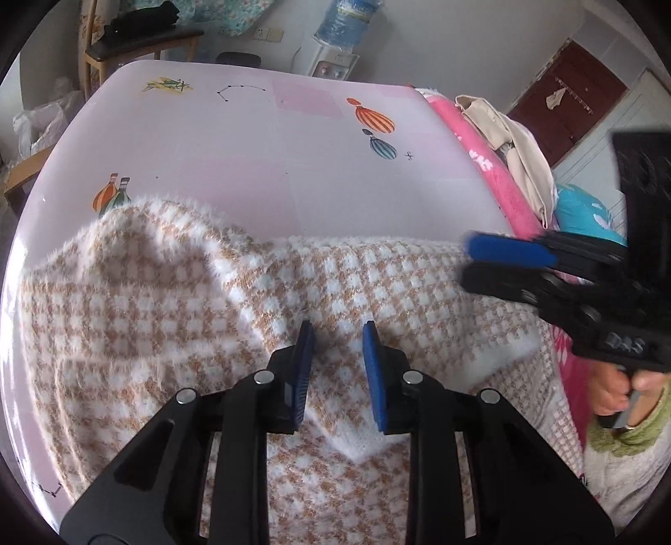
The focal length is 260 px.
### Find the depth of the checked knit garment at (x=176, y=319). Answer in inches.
4.0 inches

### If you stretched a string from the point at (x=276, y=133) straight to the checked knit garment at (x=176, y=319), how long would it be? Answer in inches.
8.6 inches

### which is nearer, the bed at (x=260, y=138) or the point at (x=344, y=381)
the point at (x=344, y=381)

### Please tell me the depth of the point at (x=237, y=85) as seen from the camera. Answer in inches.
10.4 inches

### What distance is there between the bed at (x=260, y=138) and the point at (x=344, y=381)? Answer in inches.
9.1 inches

